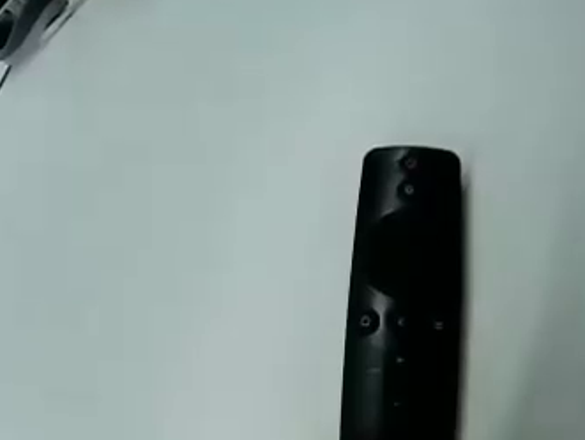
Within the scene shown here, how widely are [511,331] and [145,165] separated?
0.191 meters

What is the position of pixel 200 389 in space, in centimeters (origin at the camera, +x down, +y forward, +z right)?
(6.4, 13.5, -4.0)

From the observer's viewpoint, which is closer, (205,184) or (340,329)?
(340,329)

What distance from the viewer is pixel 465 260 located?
12.3cm

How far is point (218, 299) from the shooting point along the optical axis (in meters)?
0.147

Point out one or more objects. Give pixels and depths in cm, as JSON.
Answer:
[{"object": "remote", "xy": [398, 352], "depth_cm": 9.8}, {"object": "tabletop", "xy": [168, 202], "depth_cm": 17.6}]

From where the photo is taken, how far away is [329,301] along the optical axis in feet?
0.435

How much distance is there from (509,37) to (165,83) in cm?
20.0

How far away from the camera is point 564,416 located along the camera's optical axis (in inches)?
3.52

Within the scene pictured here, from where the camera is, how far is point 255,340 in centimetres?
13.6

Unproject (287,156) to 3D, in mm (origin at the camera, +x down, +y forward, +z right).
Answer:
(-28, 164, -3)

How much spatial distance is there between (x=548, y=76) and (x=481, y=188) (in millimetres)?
82

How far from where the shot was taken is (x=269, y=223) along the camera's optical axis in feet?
0.502

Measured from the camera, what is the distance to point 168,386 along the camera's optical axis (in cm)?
14.0

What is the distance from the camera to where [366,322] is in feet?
0.344

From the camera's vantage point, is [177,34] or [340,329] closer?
[340,329]

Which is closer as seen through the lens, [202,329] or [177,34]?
[202,329]

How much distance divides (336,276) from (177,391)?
0.266ft
